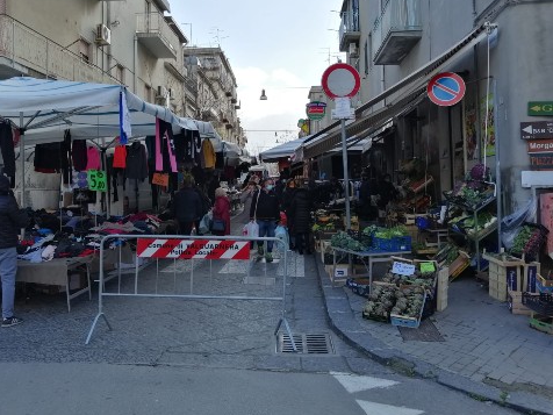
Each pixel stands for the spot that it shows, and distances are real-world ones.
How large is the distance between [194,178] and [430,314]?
29.1 ft

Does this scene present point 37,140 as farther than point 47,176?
No

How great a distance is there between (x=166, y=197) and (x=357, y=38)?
14.8m

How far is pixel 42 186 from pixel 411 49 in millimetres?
11880

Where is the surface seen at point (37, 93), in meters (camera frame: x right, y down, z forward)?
(-3.19, -1.52, 6.49)

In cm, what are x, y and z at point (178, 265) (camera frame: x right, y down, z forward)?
(-199, 118, 992)

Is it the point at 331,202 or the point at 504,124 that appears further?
the point at 331,202

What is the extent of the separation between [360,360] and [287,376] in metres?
0.88

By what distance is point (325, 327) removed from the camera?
20.5ft

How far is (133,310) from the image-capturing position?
6.77m

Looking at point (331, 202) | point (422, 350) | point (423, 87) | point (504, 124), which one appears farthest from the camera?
point (331, 202)

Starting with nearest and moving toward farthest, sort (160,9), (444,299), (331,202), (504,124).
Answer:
1. (444,299)
2. (504,124)
3. (331,202)
4. (160,9)

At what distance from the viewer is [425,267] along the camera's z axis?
6.58 m

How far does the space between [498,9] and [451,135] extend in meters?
3.69

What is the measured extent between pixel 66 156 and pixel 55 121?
2093 mm

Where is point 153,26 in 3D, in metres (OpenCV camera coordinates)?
(-6.24, -9.22, 24.97)

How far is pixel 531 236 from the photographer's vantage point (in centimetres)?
700

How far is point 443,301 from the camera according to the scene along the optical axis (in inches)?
265

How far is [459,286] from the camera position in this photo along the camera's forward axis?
25.9 ft

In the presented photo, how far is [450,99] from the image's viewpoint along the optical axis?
8.27 m

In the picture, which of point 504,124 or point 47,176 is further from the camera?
point 47,176

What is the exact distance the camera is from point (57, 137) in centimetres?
1030

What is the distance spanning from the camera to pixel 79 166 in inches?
401
